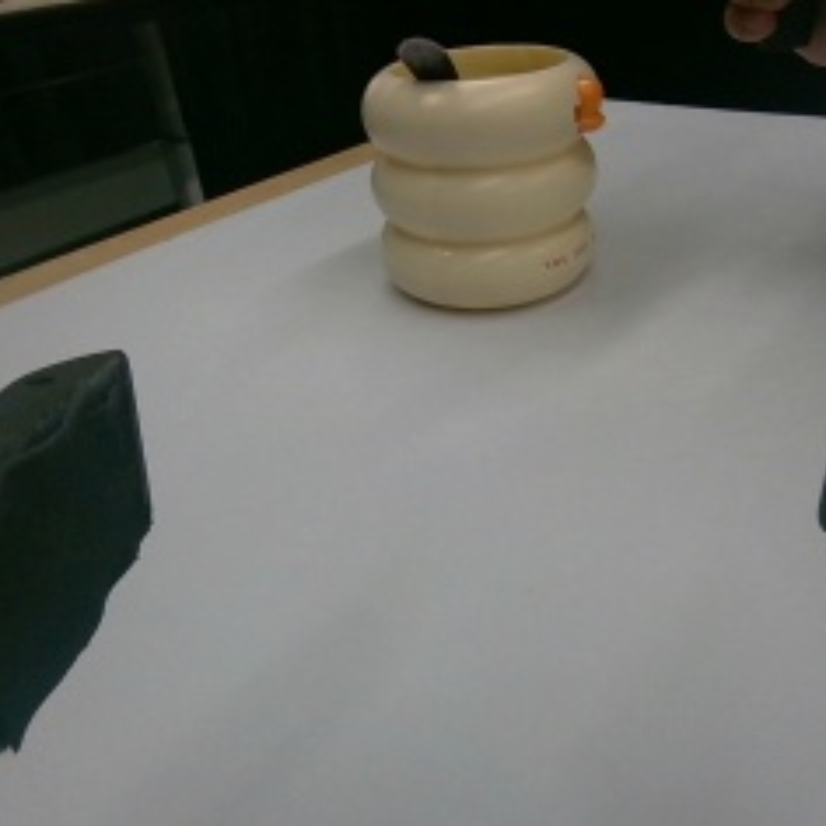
> I'd like to know the width of the cup. Answer in cm. Answer in a sentence.
I'd estimate 9.7 cm.
> What's the camera's distance to the cup in cm? Answer in a sentence.
I'd estimate 31.4 cm.
